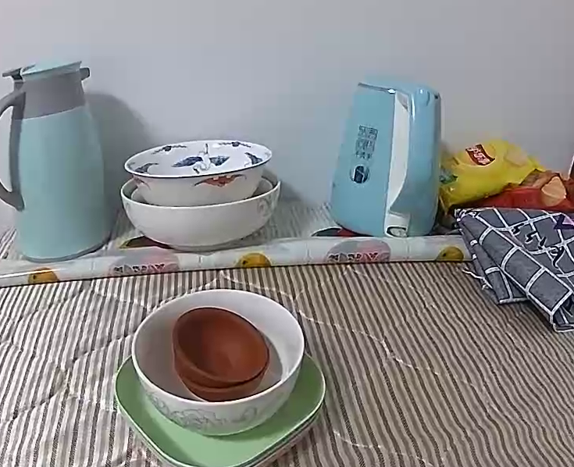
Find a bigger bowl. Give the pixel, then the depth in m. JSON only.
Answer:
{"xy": [216, 416], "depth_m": 0.283}

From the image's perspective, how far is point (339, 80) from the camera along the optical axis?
0.677 m

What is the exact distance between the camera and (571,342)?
467 mm

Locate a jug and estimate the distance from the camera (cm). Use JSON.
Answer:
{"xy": [54, 163], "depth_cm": 51.3}

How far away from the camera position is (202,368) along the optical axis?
13.06 inches

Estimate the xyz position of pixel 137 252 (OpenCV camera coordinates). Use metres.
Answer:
(-0.177, 0.017, 0.553)

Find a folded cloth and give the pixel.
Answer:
[557,269]

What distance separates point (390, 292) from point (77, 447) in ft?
1.184

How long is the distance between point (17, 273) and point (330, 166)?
0.463 meters

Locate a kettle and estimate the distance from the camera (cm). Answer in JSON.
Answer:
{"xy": [386, 159], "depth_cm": 57.8}

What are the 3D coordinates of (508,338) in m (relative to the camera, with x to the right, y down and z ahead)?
(0.237, 0.103, 0.468)

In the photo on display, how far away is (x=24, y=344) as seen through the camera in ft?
1.393

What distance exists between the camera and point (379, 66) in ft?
2.218

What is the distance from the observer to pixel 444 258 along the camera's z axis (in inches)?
23.11

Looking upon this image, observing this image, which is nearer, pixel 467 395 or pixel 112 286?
pixel 467 395

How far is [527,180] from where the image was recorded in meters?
0.651

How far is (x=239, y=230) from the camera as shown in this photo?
0.544 m

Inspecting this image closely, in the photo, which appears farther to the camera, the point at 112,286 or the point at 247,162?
the point at 247,162

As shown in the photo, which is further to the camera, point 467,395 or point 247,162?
point 247,162

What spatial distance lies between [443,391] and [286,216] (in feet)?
1.168

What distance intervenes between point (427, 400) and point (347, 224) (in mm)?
297
